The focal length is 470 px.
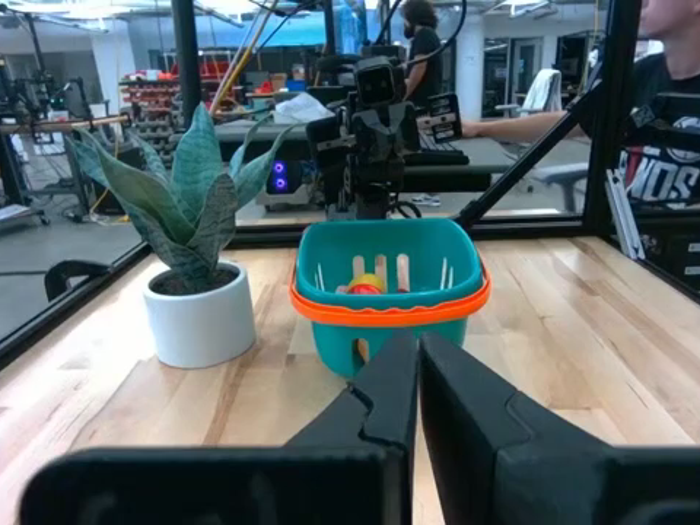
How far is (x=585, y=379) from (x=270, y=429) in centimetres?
27.7

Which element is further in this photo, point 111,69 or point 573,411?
point 111,69

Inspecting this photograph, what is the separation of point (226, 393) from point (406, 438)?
38.7cm

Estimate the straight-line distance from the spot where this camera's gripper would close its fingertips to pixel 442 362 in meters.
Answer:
0.024

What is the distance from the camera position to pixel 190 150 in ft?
1.559

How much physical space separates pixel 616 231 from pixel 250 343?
1.995 feet

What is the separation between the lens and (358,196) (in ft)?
2.389

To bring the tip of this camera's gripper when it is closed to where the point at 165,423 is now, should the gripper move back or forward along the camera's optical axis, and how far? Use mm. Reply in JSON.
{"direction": "forward", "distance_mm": 275}

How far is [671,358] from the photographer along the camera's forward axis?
431 mm

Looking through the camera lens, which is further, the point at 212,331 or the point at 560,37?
the point at 560,37

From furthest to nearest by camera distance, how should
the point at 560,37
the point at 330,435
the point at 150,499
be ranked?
the point at 560,37
the point at 330,435
the point at 150,499

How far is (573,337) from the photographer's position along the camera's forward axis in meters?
0.476

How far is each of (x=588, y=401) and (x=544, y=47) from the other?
164.51 inches

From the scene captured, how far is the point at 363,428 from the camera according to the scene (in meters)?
0.062

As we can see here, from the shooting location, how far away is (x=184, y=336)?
1.457ft

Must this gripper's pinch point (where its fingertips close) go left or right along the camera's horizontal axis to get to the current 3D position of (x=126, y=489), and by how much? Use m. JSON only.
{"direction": "left", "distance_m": 0.032}

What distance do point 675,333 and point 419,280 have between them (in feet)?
0.899

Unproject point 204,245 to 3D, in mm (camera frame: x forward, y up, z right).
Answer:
(445, 15, -134)

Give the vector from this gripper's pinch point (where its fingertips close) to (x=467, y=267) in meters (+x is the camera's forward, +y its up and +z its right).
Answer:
(0.335, 0.015, 0.096)

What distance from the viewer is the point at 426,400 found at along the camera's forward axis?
3.49 inches

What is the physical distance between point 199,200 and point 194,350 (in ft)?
0.465

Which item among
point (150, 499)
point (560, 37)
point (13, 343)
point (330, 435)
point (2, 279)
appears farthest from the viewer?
point (560, 37)

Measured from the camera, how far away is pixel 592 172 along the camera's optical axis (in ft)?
2.403

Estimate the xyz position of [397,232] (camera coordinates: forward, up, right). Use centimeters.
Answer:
(54.6, 3.4, 5.5)

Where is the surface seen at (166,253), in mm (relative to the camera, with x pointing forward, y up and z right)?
(437, 8, -166)

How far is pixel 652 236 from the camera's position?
72.2cm

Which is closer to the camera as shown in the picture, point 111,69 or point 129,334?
point 129,334
